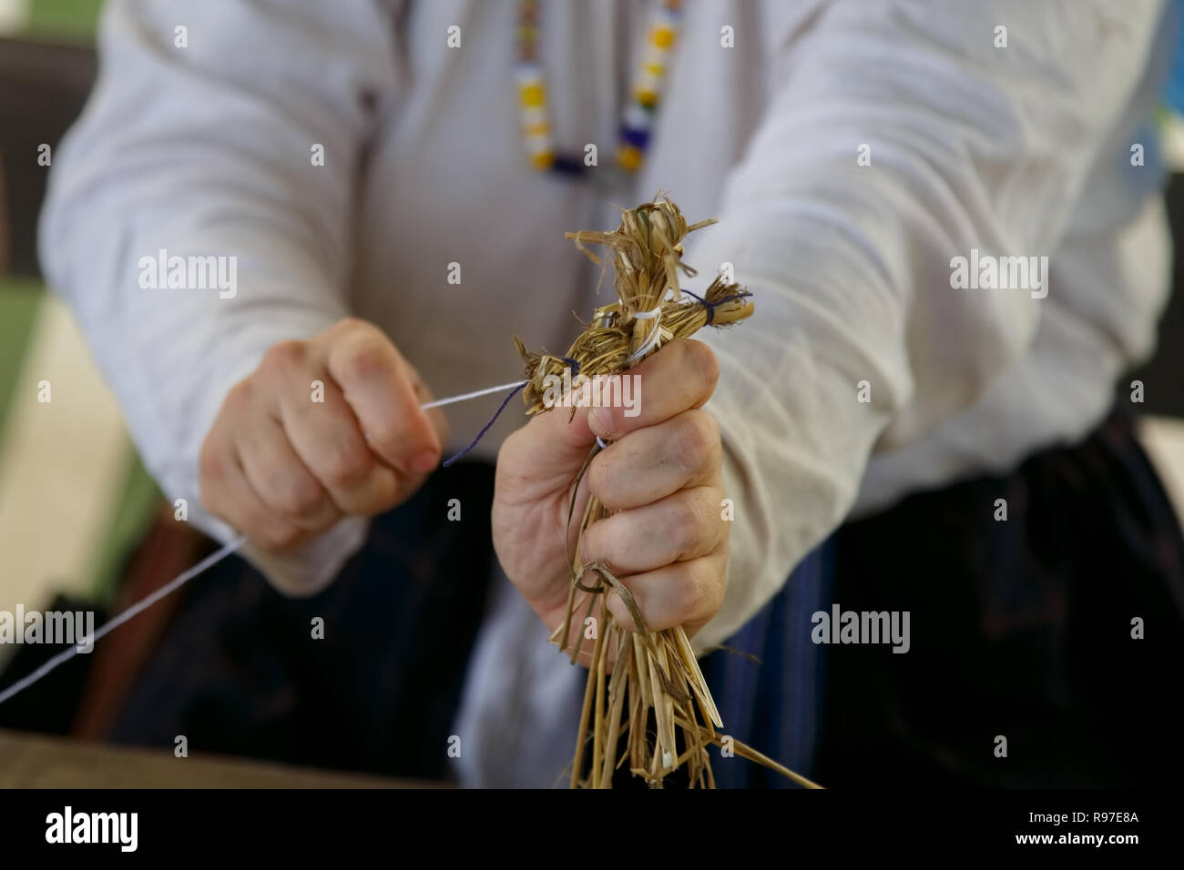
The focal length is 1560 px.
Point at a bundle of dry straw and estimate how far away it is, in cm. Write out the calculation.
Position in the image: (638, 658)
Edge pixels: (634, 208), (652, 786)
Size in pixels = sqrt((652 - 634)^2 + (786 - 208)^2) = 578 px
Real size: about 19.0 cm
Depth = focal length * real size / size in pixels = 1560 * 19.0 / 578 = 51.3 cm
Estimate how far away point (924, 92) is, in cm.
61.7
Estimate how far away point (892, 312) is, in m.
0.587
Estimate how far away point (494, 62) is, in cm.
76.1
